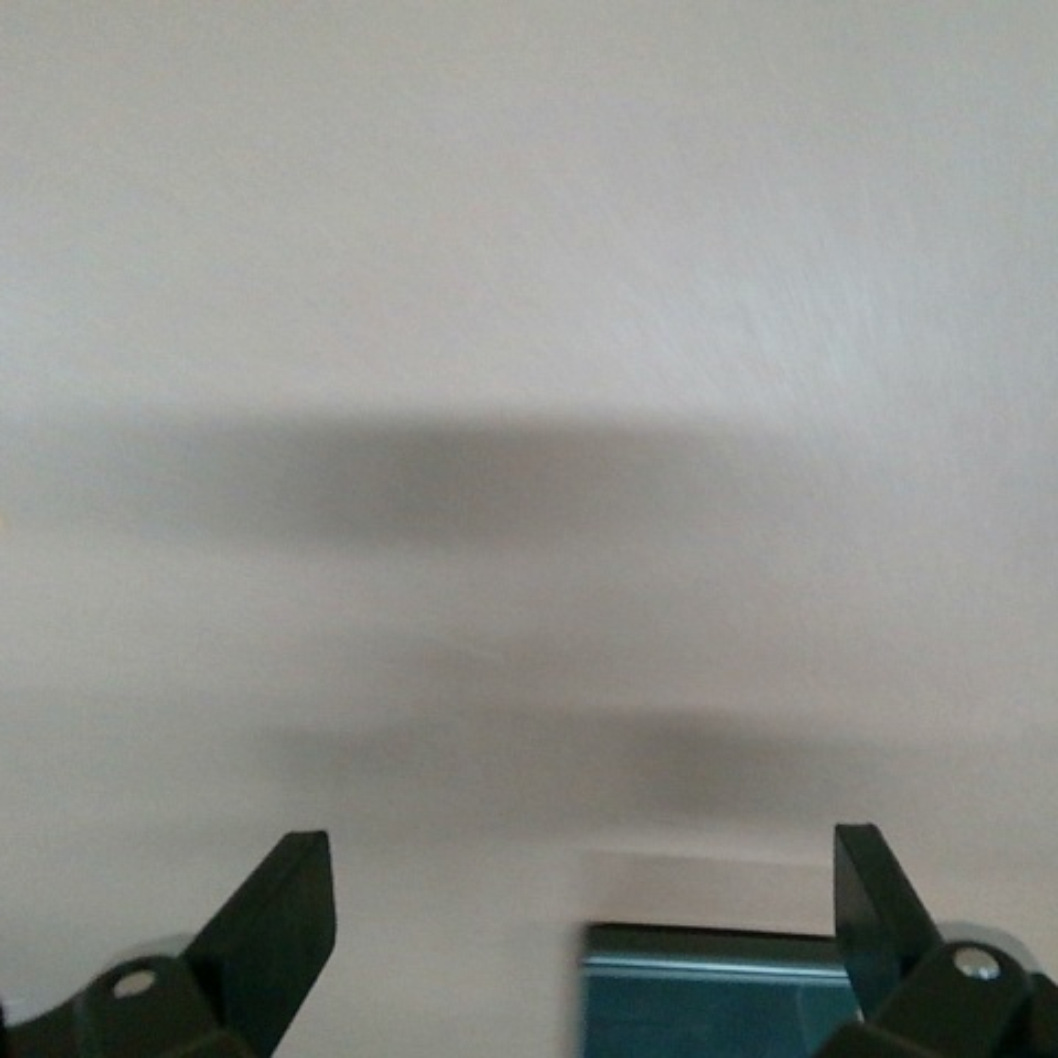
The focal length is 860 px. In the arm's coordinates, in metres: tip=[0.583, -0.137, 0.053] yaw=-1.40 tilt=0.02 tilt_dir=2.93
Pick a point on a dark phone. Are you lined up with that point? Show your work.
Dark phone: pixel (715, 995)
Spot straight below the gripper: (595, 754)
Error right in the picture ≈ 0.029 m
Error up in the picture ≈ -0.064 m
Picture right, in the arm's axes = (cos(yaw), sin(yaw)) = (cos(-1.40), sin(-1.40)) = (0.170, -0.985)
Picture up, in the arm's axes = (-sin(yaw), cos(yaw)) = (0.985, 0.170)
Move = error right × picture right + error up × picture up = 0.029 × (0.170, -0.985) + (-0.064) × (0.985, 0.170) = (-0.058, -0.039) m
Target = tip + move = (0.583, -0.137) + (-0.058, -0.039) = (0.525, -0.176) m
Length of the move = √((-0.058)² + (-0.039)²) = 0.070 m
Lined up (within 0.02 m)? 0.070 ≥ 0.02, so no
